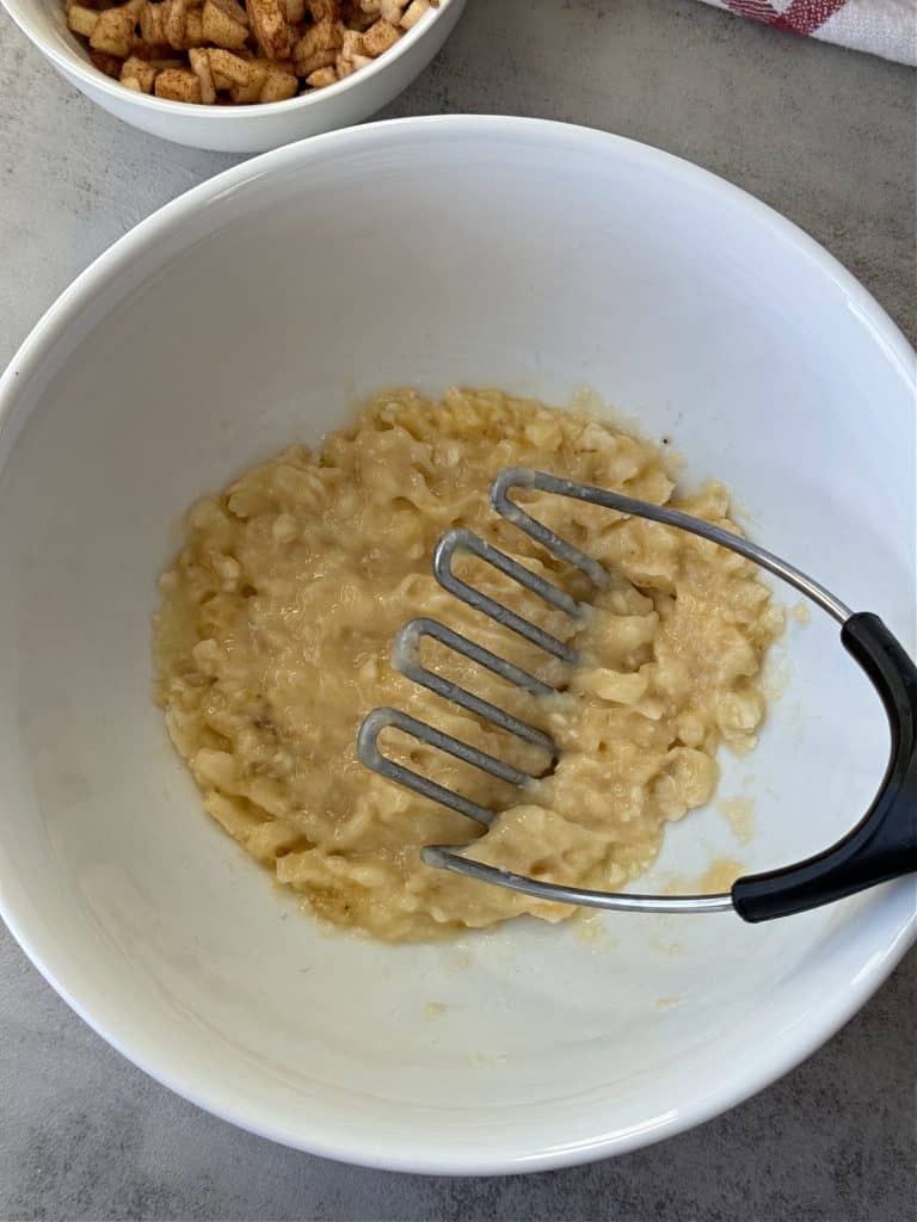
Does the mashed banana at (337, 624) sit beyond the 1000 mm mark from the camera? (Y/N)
N
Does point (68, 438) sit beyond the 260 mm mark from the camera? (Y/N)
Y
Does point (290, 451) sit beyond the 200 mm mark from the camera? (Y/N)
Y
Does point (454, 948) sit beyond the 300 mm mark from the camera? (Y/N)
Y
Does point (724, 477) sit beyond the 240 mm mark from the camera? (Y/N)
Y
